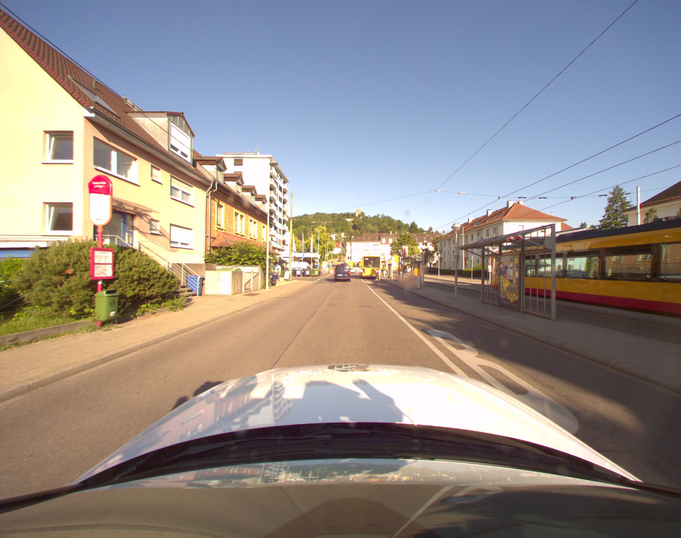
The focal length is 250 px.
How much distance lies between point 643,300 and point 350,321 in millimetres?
10419

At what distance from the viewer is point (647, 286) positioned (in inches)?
348

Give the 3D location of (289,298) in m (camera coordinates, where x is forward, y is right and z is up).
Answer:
(14.05, -3.05, -1.70)

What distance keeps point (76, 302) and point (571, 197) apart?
20022mm

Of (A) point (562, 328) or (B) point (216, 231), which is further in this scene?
(B) point (216, 231)

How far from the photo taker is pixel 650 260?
878 cm

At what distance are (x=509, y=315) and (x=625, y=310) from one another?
17.0 ft

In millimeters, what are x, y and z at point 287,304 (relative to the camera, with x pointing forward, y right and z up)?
(11708, -2670, -1666)

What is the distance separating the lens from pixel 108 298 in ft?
19.8

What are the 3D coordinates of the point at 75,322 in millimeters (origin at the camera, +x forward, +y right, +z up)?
(6019, -6377, -1295)

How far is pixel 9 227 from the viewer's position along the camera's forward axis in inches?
394

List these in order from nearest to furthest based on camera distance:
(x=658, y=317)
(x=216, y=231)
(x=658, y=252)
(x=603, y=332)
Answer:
(x=603, y=332)
(x=658, y=317)
(x=658, y=252)
(x=216, y=231)

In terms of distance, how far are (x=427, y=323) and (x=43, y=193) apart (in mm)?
15095

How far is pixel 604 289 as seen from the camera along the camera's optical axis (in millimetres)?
10335

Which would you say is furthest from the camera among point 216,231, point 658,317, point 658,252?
point 216,231

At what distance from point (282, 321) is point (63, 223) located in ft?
43.7

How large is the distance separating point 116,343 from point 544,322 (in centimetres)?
1013

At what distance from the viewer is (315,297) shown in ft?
47.1

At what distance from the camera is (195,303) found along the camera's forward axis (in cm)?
1019

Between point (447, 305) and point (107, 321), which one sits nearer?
point (107, 321)

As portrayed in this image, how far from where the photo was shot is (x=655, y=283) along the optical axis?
28.3ft

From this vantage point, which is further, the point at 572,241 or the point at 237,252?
the point at 237,252

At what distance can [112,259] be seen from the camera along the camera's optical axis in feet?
21.0
